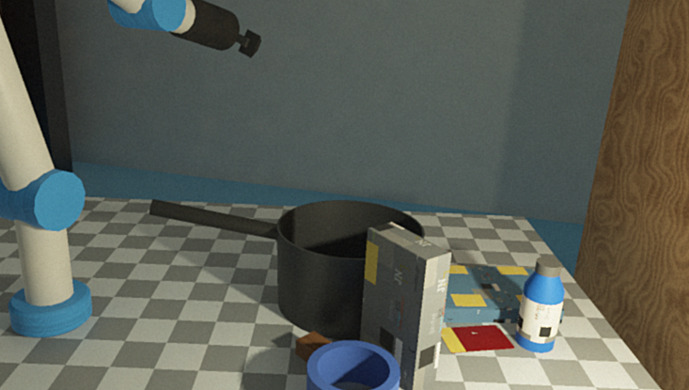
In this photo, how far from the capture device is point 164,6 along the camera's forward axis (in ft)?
2.578

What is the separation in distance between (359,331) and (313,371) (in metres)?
0.144

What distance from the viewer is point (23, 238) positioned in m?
0.678

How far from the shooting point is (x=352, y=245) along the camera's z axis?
90.2 cm

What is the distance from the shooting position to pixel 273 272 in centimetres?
89.6

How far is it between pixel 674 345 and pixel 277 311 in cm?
59.0

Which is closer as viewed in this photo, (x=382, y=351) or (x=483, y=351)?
(x=382, y=351)

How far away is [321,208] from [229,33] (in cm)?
32.7

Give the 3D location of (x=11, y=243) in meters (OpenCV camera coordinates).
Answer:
(-0.542, 0.080, 0.938)

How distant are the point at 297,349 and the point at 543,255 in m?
0.512

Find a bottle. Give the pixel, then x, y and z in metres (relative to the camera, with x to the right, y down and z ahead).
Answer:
[540, 306], at (0.239, 0.136, 0.713)

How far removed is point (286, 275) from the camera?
2.465 ft

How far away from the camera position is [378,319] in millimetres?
671

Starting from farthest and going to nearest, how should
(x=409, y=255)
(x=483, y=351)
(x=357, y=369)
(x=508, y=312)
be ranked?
(x=508, y=312)
(x=483, y=351)
(x=357, y=369)
(x=409, y=255)

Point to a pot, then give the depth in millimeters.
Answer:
(306,274), 720 millimeters

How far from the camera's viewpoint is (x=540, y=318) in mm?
718

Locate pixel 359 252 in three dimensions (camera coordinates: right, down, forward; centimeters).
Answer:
(2.3, 8.9, 90.3)

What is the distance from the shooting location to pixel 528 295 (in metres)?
0.721

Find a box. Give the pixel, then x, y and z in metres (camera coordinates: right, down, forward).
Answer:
(405, 301), at (0.066, 0.114, 0.625)

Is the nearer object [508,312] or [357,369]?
[357,369]
